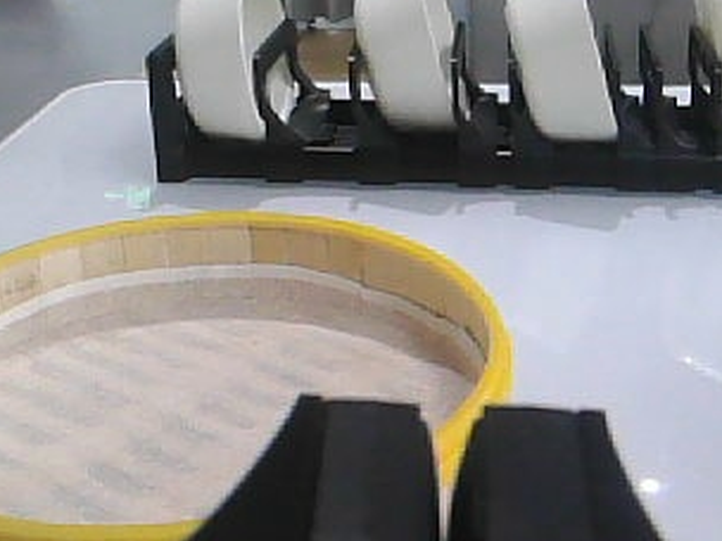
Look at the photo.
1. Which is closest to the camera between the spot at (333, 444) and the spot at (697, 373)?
spot at (333, 444)
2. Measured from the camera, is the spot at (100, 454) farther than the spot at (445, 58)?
no
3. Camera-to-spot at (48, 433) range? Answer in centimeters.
42.8
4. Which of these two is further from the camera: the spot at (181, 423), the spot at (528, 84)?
spot at (528, 84)
